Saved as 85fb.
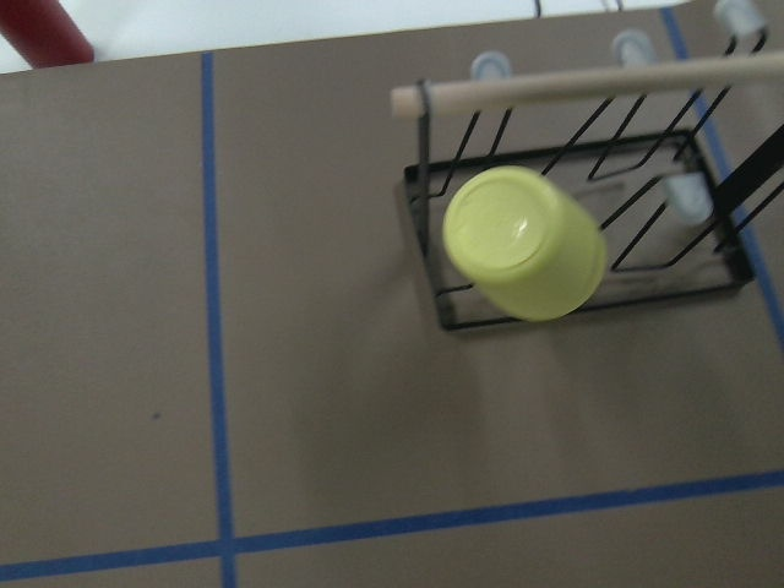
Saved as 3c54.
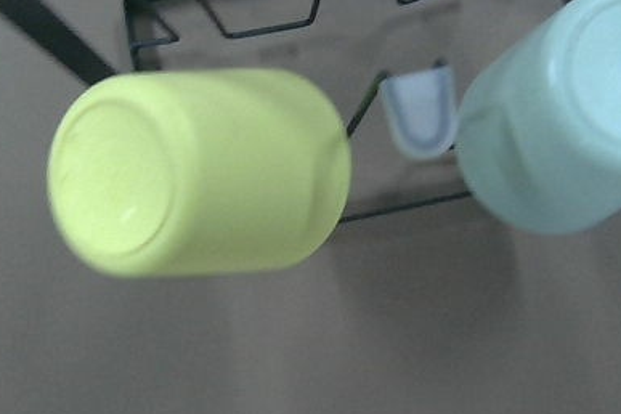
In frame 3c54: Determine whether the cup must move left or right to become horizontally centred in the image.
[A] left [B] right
B
